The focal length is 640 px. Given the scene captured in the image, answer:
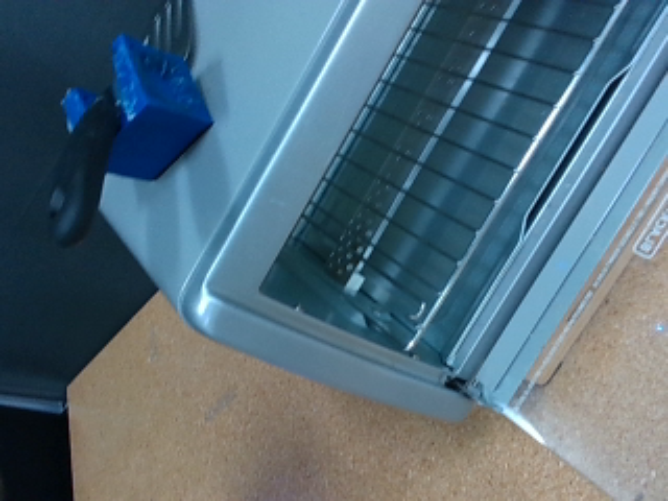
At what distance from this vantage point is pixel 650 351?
0.381 meters

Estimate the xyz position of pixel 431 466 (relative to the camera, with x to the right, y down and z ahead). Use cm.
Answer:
(6.1, 15.4, 45.5)

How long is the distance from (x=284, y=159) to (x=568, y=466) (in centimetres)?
26.3

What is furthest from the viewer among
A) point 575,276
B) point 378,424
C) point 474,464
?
point 378,424

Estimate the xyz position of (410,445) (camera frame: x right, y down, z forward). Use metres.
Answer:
(0.048, 0.145, 0.472)

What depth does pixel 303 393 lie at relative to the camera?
56.1 centimetres

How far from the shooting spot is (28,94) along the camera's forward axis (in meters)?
0.563

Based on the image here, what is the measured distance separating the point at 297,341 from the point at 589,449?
207mm

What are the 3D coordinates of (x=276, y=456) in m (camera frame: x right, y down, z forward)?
(-0.060, 0.180, 0.559)

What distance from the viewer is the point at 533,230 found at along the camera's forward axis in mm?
356

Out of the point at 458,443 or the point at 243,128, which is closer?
the point at 243,128

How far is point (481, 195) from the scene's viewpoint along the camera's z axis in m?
0.348

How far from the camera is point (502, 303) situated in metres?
0.361

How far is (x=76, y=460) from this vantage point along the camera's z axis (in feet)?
2.564

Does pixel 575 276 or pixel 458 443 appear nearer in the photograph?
pixel 575 276

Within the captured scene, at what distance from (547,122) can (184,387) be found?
491 millimetres

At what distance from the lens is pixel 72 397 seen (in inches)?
33.11

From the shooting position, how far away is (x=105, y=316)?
2.571ft

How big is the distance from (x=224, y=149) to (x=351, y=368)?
4.76 inches

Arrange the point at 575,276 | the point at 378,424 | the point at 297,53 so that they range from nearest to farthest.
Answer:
1. the point at 297,53
2. the point at 575,276
3. the point at 378,424

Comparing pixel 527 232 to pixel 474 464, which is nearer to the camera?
pixel 527 232

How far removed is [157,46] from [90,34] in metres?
0.209

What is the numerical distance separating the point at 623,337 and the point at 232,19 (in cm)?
29.2
